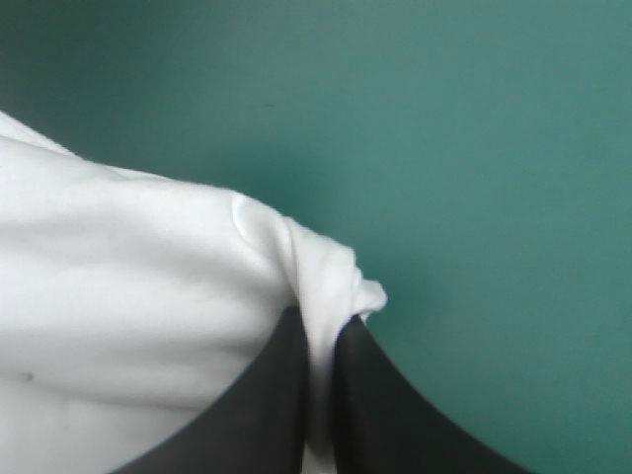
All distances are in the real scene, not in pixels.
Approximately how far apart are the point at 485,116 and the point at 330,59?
0.172 ft

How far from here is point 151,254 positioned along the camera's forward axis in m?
0.126

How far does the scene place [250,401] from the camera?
0.254ft

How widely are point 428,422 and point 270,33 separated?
0.118m

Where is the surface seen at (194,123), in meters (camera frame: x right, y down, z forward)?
(-0.037, -0.028, 0.149)

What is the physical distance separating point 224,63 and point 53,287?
7.9cm

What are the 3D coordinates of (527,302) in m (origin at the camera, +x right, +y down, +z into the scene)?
(0.070, 0.029, 0.161)

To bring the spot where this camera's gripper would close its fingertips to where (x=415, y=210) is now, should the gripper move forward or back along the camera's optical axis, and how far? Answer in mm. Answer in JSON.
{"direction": "forward", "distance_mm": 34}

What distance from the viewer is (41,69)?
0.473 feet

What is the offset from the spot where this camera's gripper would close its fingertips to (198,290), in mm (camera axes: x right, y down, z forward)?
(-32, -12, 6)

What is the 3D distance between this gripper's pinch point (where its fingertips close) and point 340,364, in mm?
29

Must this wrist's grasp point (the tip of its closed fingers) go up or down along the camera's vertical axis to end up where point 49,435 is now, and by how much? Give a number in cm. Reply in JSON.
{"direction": "down", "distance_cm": 3.1}

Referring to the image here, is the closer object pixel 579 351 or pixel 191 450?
pixel 191 450

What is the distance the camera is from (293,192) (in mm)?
153

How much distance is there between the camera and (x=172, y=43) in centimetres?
14.6

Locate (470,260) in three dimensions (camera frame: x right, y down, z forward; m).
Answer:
(0.051, 0.015, 0.159)

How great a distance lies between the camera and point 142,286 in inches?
5.03

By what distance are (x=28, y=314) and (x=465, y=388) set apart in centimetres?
13.2

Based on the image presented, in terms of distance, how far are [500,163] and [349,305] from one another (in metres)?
0.078

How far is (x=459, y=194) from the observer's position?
15.7 cm

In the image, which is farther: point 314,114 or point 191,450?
point 314,114

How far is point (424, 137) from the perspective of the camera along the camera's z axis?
0.507 ft

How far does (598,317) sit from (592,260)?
19 mm

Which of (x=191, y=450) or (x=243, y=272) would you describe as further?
(x=243, y=272)

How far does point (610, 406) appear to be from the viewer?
0.544 ft
